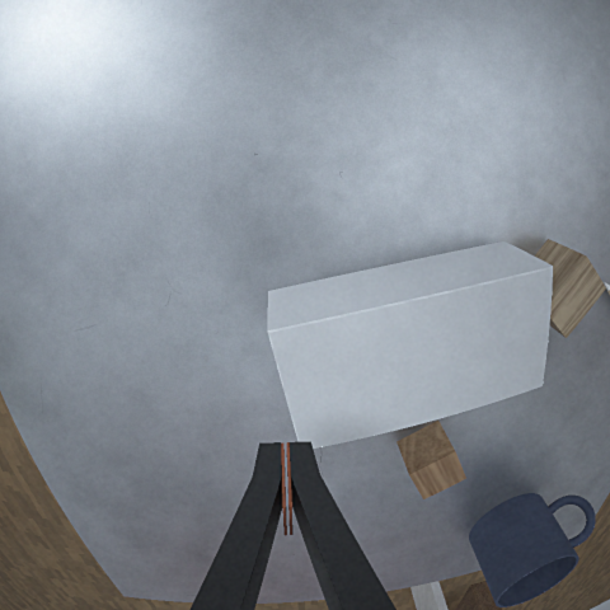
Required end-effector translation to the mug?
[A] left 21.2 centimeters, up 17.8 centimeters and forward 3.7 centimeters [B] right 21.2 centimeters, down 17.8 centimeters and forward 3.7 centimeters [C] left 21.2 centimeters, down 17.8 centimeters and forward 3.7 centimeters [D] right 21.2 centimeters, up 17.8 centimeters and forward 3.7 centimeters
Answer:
B
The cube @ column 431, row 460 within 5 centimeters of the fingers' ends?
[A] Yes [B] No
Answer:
B
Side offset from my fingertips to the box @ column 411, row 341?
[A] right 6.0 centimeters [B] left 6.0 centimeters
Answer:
A
